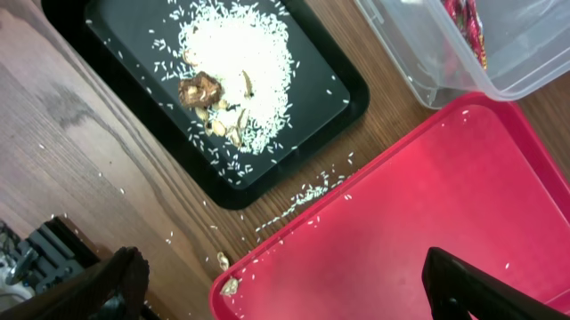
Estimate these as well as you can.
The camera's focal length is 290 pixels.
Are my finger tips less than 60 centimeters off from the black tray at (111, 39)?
yes
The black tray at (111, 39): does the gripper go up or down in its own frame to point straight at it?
up
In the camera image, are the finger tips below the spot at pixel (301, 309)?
no
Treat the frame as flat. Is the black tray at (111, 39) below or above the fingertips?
above
